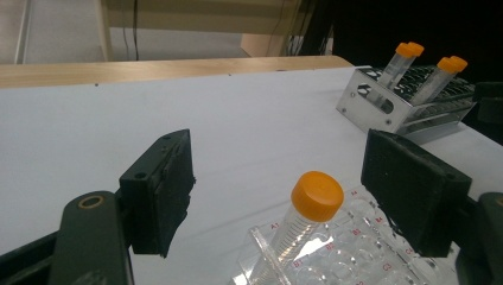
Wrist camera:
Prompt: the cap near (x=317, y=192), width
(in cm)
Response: Probably around 1.9 cm.

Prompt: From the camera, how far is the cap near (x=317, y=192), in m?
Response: Depth: 0.110 m.

